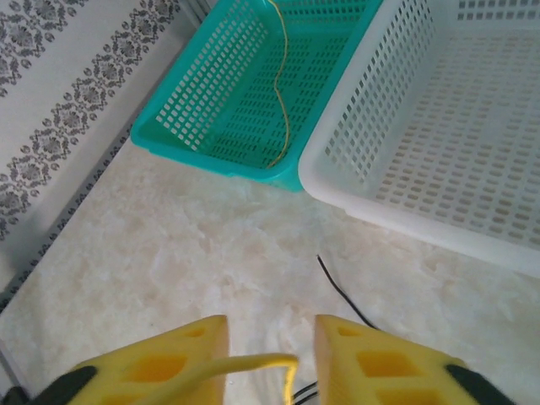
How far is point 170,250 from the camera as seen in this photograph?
0.465m

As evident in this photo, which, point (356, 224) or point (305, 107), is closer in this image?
point (356, 224)

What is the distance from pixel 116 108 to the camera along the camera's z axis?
2.228 ft

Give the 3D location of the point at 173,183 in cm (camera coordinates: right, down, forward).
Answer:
(-15.3, -3.6, 52.4)

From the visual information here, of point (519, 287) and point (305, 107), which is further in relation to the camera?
point (305, 107)

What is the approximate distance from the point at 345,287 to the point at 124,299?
0.307m

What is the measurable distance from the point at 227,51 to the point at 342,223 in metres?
0.334

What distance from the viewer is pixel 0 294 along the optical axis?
2.019 ft

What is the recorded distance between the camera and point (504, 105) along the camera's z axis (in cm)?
35.1

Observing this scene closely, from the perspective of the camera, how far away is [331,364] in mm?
73

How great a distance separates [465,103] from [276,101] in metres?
0.252

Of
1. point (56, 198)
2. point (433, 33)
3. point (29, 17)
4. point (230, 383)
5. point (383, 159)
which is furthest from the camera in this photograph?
point (56, 198)

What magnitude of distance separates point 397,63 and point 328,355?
38.1 centimetres

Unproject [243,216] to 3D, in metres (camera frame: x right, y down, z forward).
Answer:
(-0.035, 0.014, 0.439)

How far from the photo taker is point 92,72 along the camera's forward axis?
62.1 centimetres

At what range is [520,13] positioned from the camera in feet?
1.235

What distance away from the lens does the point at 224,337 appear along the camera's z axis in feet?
0.268

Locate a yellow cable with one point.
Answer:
(254, 364)
